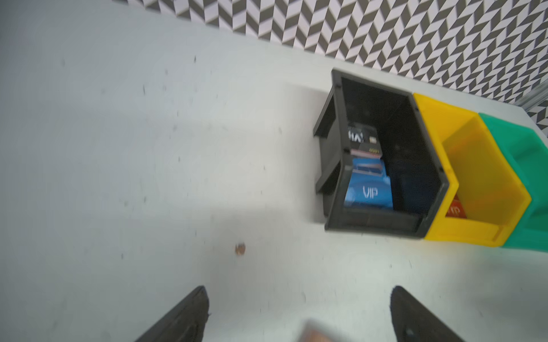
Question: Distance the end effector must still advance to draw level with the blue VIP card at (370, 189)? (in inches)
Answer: approx. 5.8 inches

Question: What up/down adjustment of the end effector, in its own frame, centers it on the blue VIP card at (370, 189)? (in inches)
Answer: down: 1.1 inches

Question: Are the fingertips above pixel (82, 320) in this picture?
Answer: yes

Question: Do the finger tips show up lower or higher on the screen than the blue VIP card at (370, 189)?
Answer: lower

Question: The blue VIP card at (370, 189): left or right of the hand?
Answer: right

